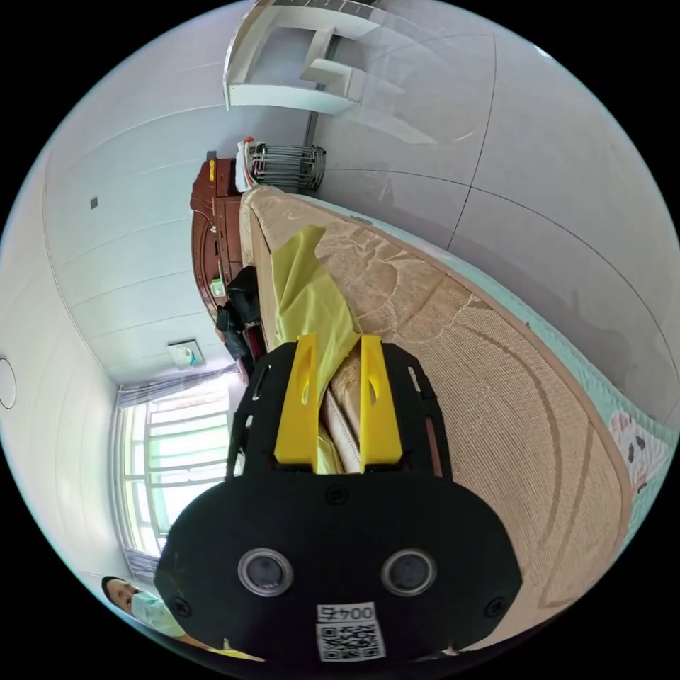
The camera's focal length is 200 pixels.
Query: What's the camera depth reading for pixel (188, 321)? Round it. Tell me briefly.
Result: Pixel (188, 321) sits about 2.1 m away.
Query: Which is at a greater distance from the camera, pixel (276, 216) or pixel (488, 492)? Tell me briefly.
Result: Pixel (276, 216) is more distant.
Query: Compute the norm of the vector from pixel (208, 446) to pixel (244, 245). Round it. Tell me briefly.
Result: They're about 2.5 m apart.
